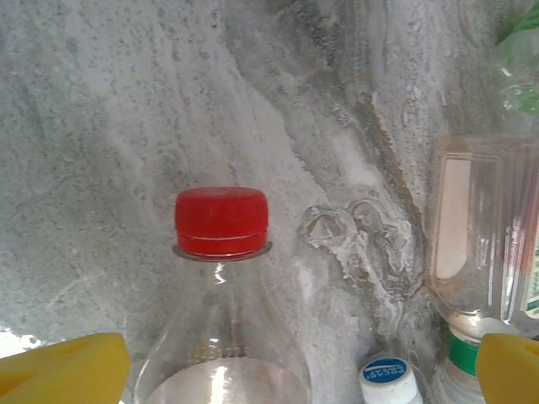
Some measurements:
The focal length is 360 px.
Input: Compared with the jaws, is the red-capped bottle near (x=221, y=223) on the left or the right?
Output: Left.
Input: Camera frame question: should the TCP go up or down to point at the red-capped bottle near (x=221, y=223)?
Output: Up.
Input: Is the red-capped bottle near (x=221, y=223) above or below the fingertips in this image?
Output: Above.
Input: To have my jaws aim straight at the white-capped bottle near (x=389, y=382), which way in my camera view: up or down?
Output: Down.
